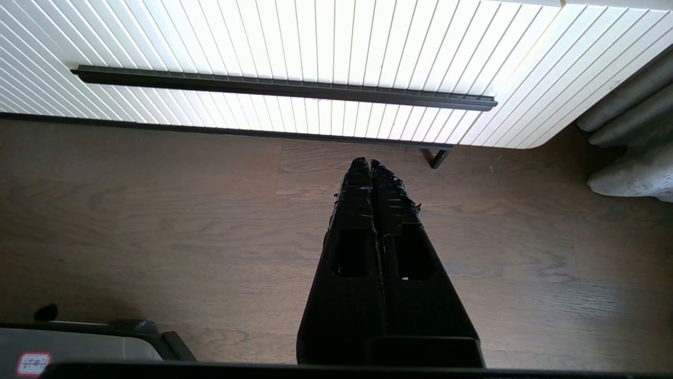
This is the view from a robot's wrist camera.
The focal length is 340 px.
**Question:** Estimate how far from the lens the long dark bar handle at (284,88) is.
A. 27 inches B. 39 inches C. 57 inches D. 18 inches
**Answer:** D

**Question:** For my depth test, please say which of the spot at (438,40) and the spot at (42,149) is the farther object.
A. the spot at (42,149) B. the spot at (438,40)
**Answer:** A

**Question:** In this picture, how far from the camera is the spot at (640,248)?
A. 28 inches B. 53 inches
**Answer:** A

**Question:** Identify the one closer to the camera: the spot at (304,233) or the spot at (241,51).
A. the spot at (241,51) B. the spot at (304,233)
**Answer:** A

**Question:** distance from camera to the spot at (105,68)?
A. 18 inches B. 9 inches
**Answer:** A

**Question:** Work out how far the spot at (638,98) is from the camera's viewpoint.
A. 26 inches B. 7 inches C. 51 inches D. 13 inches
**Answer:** A

